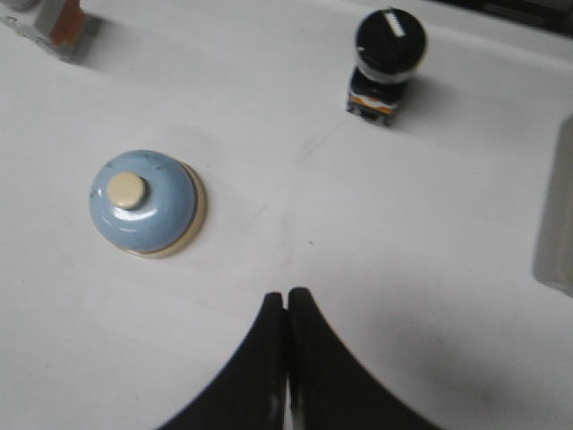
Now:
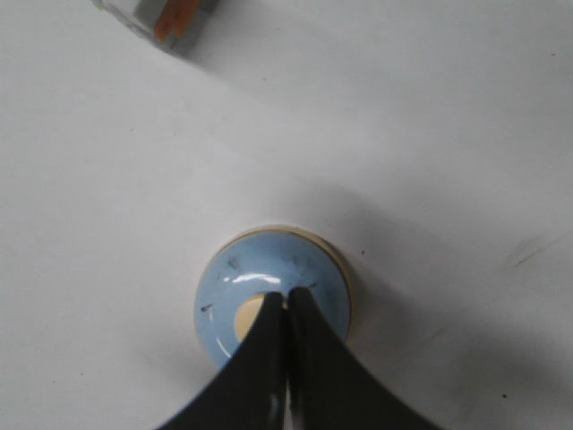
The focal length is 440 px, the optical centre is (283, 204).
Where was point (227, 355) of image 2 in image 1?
[109, 221]
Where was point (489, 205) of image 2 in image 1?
[282, 123]
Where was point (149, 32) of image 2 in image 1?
[48, 41]
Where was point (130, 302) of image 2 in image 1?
[51, 225]
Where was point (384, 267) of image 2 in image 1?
[222, 173]
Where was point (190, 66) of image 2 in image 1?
[83, 69]
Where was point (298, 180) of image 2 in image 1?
[160, 127]
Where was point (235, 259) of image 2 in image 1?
[109, 163]
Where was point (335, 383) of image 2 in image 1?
on the gripper
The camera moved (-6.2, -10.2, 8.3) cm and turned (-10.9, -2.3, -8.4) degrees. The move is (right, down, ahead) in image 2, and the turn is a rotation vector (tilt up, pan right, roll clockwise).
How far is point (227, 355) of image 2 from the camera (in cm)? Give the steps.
Match in image 1: (109, 221)
Lens distortion: small
Corrected for the turn = (109, 221) rotated by (10.9, 2.3, 8.4) degrees = (132, 113)
Parallax in y = 113 - 355 = -242 px
Pixels from centre = 113 - 204 = -91 px
Depth = (focal length * move down - pixels from centre * move ahead) / parallax = (440 * (-10.2) - (-91) * 8.3) / (-242) = (-4488 - (-755.3)) / (-242) = -3732.7 / (-242) = 15.4 cm
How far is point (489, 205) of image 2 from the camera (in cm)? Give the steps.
Match in image 1: (282, 123)
Lens distortion: small
Corrected for the turn = (282, 123) rotated by (10.9, 2.3, 8.4) degrees = (319, 34)
Parallax in y = 34 - 205 = -171 px
Pixels from centre = 34 - 204 = -170 px
Depth = (focal length * move down - pixels from centre * move ahead) / parallax = (440 * (-10.2) - (-170) * 8.3) / (-171) = (-4488 - (-1411)) / (-171) = -3077 / (-171) = 18.0 cm
